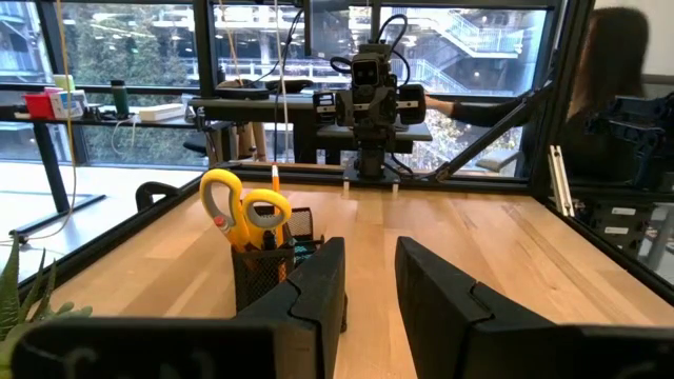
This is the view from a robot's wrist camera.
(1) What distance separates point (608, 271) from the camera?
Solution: 0.455 m
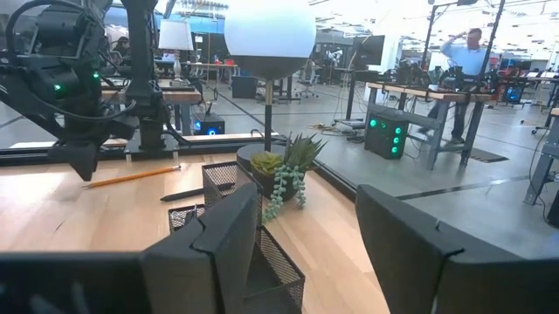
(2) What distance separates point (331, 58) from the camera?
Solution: 4.730 m
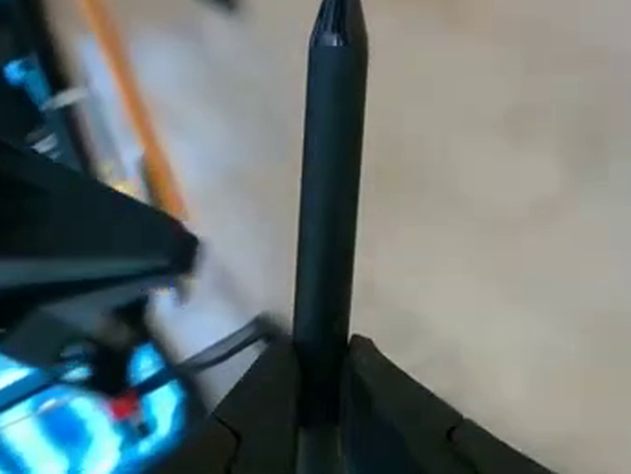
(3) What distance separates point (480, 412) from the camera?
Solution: 0.181 m
